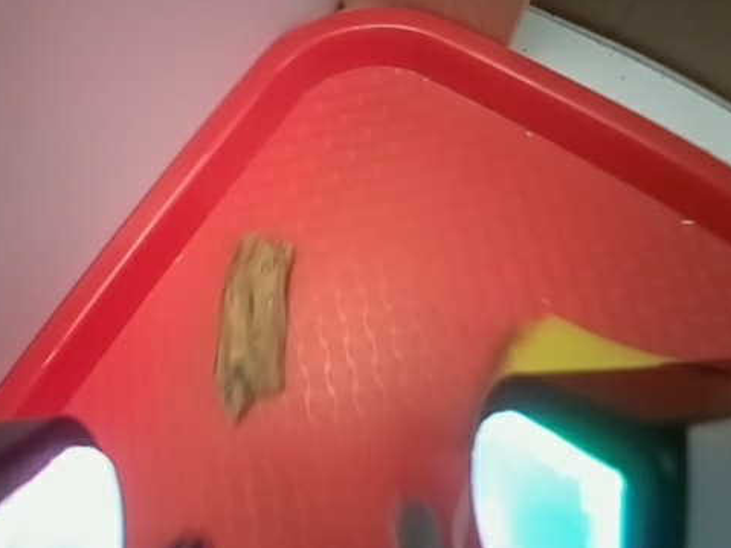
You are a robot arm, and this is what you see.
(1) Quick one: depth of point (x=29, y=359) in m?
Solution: 0.166 m
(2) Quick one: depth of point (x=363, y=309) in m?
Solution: 0.183 m
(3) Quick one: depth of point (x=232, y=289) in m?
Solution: 0.172 m
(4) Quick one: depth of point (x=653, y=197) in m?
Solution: 0.196 m
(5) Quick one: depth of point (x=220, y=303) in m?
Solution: 0.174 m
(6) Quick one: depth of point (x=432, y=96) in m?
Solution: 0.207 m
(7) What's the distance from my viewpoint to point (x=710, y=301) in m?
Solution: 0.186 m
